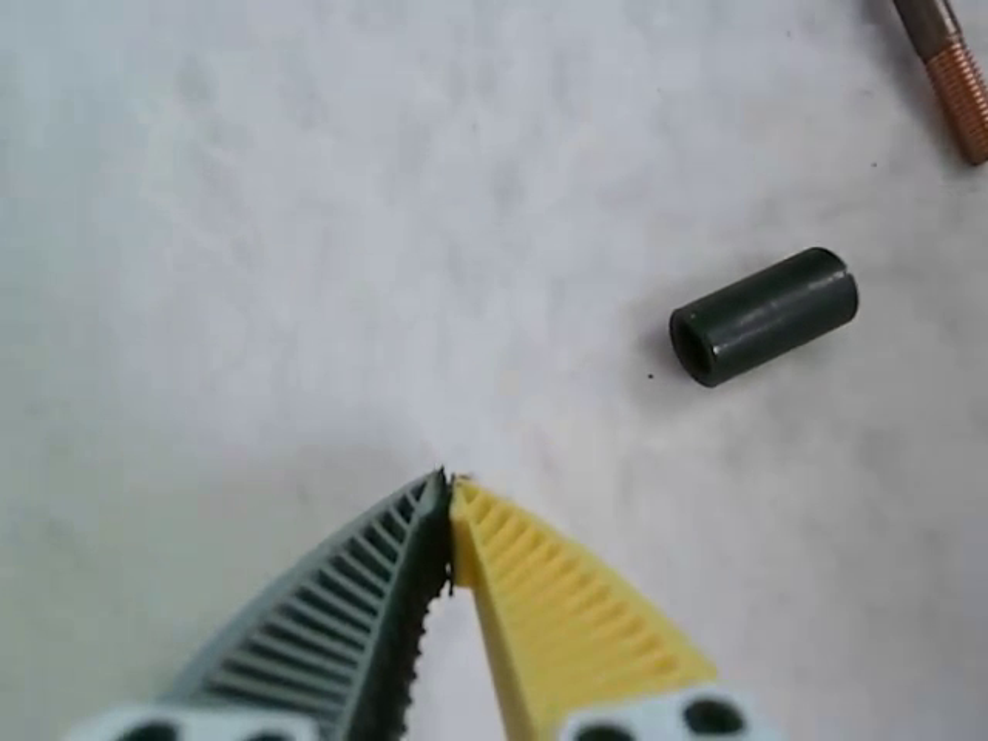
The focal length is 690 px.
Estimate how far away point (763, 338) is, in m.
0.146
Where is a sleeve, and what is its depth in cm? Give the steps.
Position in the image: (766, 318)
Opposite edges: (676, 357), (851, 274)
Span in pixels = √((851 − 676)² + (357 − 274)²) = 194 px
Physical span ≈ 3.9 cm
Distance from the camera = focal length × physical span / span in pixels = 690 × 3.9 / 194 = 13.9 cm
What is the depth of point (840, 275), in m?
0.147
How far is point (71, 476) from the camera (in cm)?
14.6
